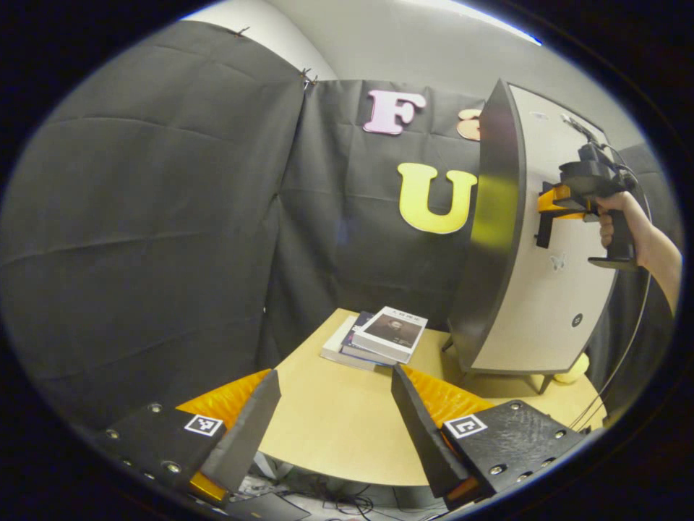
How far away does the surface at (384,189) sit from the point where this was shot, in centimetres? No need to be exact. 92 centimetres from the camera.
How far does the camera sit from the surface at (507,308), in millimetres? I'd say 415 millimetres.
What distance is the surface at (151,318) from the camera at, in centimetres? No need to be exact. 61 centimetres.
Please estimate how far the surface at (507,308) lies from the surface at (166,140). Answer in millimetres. About 1159 millimetres.
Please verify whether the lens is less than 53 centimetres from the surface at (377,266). No
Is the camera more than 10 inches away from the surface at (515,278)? Yes
